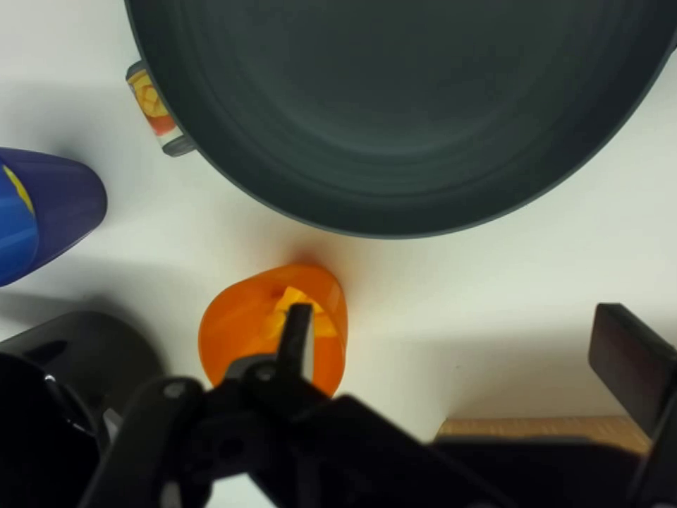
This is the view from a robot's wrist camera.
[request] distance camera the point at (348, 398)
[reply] roughly 100 millimeters
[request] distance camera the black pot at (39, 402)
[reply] roughly 372 millimeters
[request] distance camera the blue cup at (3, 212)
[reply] roughly 336 millimeters
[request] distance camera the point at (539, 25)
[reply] roughly 256 millimeters
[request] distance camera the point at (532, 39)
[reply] roughly 258 millimeters
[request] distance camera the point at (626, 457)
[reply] roughly 91 millimeters
